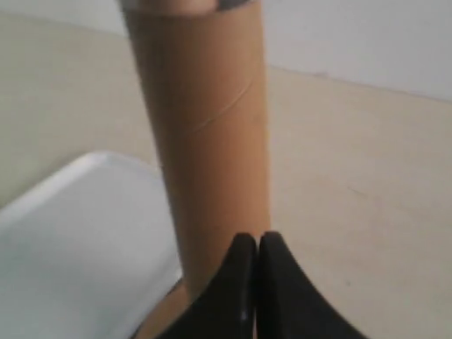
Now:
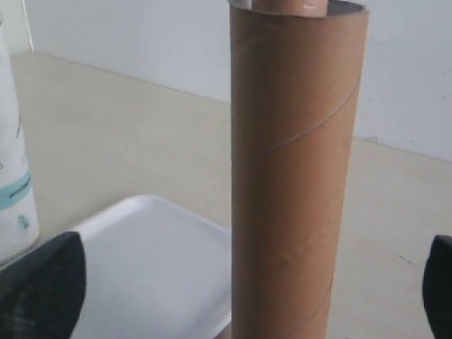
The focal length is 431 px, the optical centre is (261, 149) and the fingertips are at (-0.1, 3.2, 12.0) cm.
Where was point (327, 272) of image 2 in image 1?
[257, 230]
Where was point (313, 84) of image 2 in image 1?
[212, 77]
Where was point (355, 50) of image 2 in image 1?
[252, 39]
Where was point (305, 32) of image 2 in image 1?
[193, 31]
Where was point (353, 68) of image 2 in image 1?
[252, 56]
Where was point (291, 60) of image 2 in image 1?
[185, 56]
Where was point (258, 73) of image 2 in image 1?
[157, 68]
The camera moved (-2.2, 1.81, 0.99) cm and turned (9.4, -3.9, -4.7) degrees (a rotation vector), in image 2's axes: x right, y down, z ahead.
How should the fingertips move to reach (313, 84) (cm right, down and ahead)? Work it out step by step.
In image 1: (212, 77)
Lens distortion: small
Without the rotation = (212, 77) rotated by (-9.4, 3.9, 4.7) degrees = (245, 146)
Parallax in x = 245 - 313 = -68 px
Pixels from centre = 245 - 261 = -16 px
Depth = (focal length · move right - pixels from centre · move ahead) / parallax = (431 · (-2.2) - (-16) · 0.99) / (-68) = (-948.2 - (-15.84)) / (-68) = -932.36 / (-68) = 13.7 cm
Right of the camera = (x - centre x) · depth / focal length = (313 - 261) · 13.7 / 431 = 1.7 cm
Down from the camera = (y - centre y) · depth / focal length = (84 - 149) · 13.7 / 431 = -2.1 cm
Offset = (right, down, depth) - fingertips = (1.7, -2.1, 13.7) - (-0.1, 3.2, 12.0) = (1.8, -5.3, 1.7) cm
Between the fingers? no
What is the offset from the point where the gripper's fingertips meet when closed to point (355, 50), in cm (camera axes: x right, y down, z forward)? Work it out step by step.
In image 1: (252, 39)
Lens distortion: small
Without the rotation = (252, 39) rotated by (-9.4, 3.9, 4.7) degrees = (287, 113)
Parallax in x = 287 - 355 = -68 px
Pixels from centre = 287 - 261 = 26 px
Depth = (focal length · move right - pixels from centre · move ahead) / parallax = (431 · (-2.2) - 26 · 0.99) / (-68) = (-948.2 - 25.74) / (-68) = -973.94 / (-68) = 14.3 cm
Right of the camera = (x - centre x) · depth / focal length = (355 - 261) · 14.3 / 431 = 3.1 cm
Down from the camera = (y - centre y) · depth / focal length = (50 - 149) · 14.3 / 431 = -3.3 cm
Offset = (right, down, depth) - fingertips = (3.1, -3.3, 14.3) - (-0.1, 3.2, 12.0) = (3.2, -6.5, 2.3) cm
Between the fingers? no
